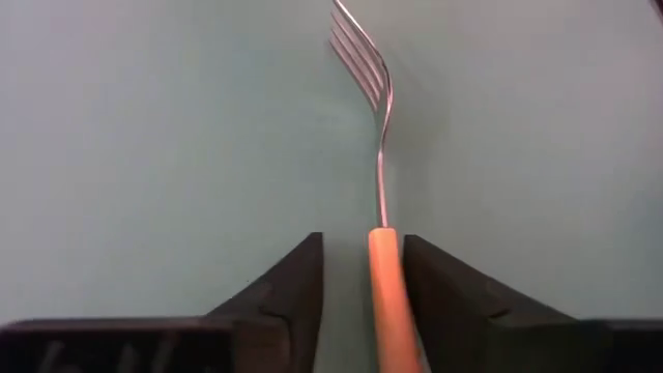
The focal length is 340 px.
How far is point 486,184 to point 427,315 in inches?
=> 2.3
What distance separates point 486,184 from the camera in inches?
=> 4.7
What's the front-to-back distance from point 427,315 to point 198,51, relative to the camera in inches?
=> 1.6
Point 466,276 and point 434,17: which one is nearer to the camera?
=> point 466,276
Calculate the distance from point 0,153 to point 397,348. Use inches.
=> 5.0
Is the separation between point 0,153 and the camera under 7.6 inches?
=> yep
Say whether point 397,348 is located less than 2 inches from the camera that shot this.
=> nope
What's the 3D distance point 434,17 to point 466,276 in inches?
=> 4.8
